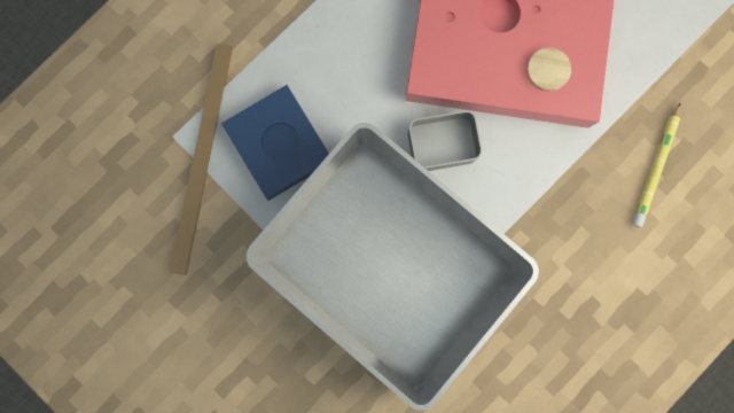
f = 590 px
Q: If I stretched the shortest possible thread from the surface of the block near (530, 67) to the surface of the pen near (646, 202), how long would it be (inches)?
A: 3.0 inches.
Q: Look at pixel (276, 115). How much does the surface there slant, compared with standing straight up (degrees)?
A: 90°.
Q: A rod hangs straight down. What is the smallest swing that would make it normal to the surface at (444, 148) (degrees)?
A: 0°.
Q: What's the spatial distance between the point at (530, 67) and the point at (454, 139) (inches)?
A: 4.2 inches.
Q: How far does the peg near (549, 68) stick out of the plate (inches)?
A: 0.3 inches.
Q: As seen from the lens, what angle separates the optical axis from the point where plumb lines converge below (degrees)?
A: 5°.
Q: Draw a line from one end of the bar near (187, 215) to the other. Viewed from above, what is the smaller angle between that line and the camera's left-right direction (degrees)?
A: 80°.
